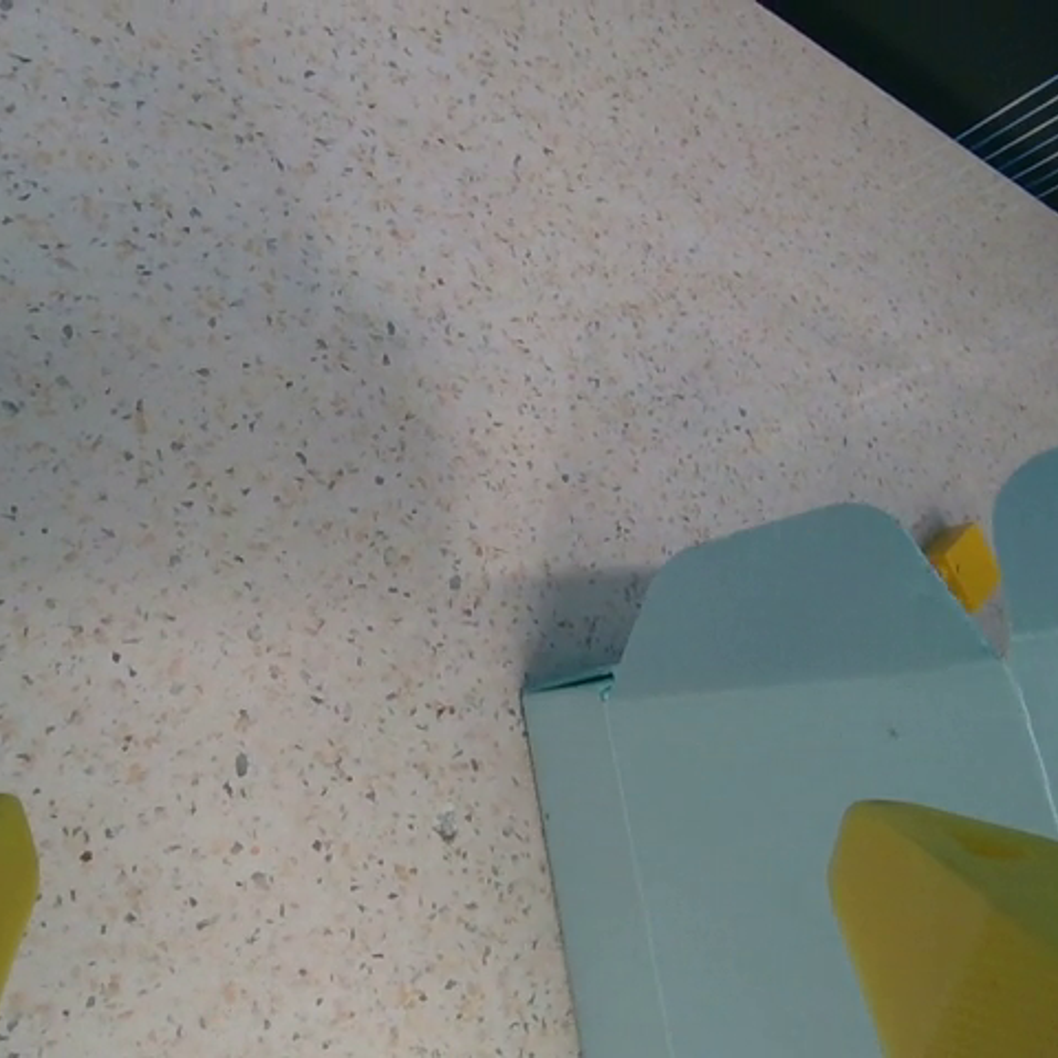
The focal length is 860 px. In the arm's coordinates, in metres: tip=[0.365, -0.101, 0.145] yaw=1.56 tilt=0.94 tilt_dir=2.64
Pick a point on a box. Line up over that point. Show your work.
Box: at (816, 774)
Going straight down, the gripper lands at: (125, 824)
Gap right in the image ≈ 0.116 m
Gap up in the image ≈ 0.011 m
Image right, in the arm's axes = (cos(yaw), sin(yaw)) = (cos(1.56), sin(1.56)) = (0.011, 1.000)
Image up, in the arm's axes = (-sin(yaw), cos(yaw)) = (-1.000, 0.011)
Move = gap right × image right + gap up × image up = 0.116 × (0.011, 1.000) + 0.011 × (-1.000, 0.011) = (-0.010, 0.116) m
Target = tip + move = (0.365, -0.101) + (-0.010, 0.116) = (0.355, 0.015) m
Distance to move = √((-0.010)² + 0.116²) = 0.116 m
Already lined up (within 0.02 m)? 0.116 ≥ 0.02, so no
